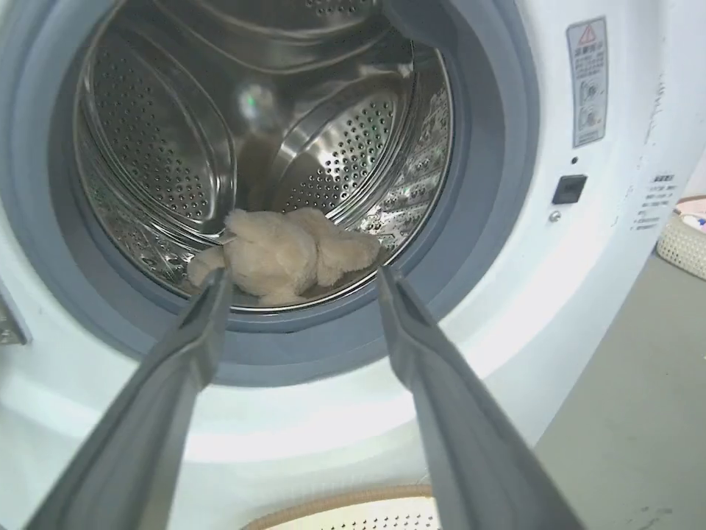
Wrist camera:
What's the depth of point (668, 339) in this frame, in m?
0.844 metres
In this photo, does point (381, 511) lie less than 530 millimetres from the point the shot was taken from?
yes
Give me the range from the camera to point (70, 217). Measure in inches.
8.0 inches
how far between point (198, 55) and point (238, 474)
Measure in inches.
20.6 inches
